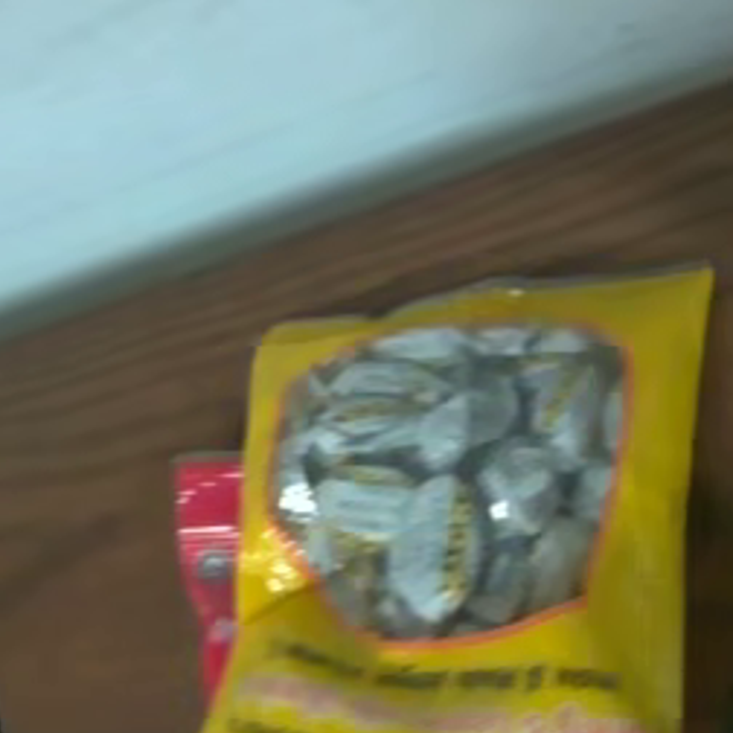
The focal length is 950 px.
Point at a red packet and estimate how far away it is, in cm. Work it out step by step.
Position in the image: (210, 472)
Opposite edges: (207, 455), (207, 693)
Size in the image = 693 - 455 = 238 px
Real size ~ 5.7 cm
Distance from the camera = focal length * real size / size in the image = 950 * 5.7 / 238 = 22.8 cm
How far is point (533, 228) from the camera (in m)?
0.234
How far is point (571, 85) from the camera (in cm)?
23.1
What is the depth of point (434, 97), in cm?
23.7
